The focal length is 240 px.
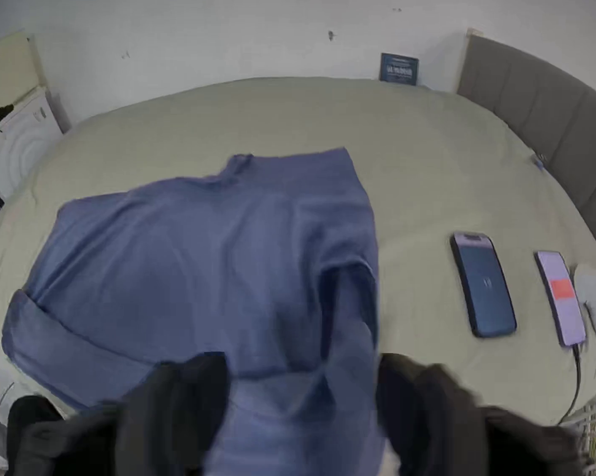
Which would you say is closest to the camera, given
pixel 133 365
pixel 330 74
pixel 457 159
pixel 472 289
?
pixel 133 365

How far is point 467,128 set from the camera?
19.61 inches

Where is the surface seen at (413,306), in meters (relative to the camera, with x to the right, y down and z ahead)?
(0.130, 0.076, 0.241)

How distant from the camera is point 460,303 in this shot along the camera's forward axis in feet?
0.782

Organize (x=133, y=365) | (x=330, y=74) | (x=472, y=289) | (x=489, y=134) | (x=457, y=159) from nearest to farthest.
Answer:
1. (x=133, y=365)
2. (x=472, y=289)
3. (x=457, y=159)
4. (x=489, y=134)
5. (x=330, y=74)

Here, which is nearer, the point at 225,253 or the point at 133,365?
the point at 133,365

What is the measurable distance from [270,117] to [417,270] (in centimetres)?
47.9

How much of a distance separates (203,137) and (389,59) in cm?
87.4

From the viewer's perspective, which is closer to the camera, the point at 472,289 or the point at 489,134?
the point at 472,289

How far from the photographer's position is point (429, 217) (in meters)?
0.316

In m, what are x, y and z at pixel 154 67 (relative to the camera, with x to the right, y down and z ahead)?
(-0.687, -0.820, 0.819)

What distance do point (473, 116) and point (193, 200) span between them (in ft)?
2.623

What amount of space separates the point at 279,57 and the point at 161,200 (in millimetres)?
862

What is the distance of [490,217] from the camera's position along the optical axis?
30.8 cm

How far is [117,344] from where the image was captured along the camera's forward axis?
204 millimetres

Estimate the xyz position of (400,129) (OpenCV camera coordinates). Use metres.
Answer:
(0.233, -0.252, 0.482)

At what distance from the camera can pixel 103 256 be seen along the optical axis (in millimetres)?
300

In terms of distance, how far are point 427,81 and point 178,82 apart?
1.157 meters

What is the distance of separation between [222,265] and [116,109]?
4.348 ft

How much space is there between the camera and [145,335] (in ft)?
0.728

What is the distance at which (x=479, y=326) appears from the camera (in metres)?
0.212

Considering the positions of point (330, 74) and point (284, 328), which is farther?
point (330, 74)

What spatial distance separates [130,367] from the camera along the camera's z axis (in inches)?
7.41
